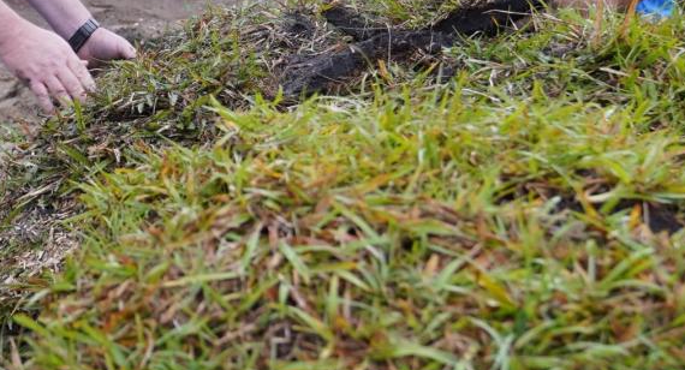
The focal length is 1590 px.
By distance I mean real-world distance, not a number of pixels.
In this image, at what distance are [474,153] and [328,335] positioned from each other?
0.45m

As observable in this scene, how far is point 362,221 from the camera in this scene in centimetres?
207

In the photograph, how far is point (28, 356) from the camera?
7.59ft

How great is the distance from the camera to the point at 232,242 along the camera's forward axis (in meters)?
2.11

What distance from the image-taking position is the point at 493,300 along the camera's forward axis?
195cm

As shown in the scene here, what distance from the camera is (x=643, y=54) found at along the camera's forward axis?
281 cm

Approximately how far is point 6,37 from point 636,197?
4.66ft

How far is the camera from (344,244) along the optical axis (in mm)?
2042

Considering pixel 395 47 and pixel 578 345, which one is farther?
pixel 395 47

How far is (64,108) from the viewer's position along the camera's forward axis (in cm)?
303

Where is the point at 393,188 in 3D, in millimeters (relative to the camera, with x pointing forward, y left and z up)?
(2176, -69, -4)

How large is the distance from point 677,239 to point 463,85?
27.9 inches

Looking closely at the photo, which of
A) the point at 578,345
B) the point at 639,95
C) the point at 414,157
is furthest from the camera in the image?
the point at 639,95

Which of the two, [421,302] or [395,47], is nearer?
[421,302]

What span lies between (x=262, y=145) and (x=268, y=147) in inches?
0.8

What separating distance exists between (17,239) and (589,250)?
1.17 meters

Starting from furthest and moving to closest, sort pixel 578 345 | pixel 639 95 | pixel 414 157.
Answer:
pixel 639 95 → pixel 414 157 → pixel 578 345

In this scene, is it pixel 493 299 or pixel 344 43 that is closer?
pixel 493 299

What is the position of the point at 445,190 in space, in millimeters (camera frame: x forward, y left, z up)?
(2158, -139, -7)

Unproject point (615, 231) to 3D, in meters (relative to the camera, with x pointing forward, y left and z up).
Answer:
(2.07, -0.35, -0.06)

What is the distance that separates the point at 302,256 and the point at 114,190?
56 cm

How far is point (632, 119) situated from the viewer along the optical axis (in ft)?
8.35

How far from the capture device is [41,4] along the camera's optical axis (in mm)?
3672
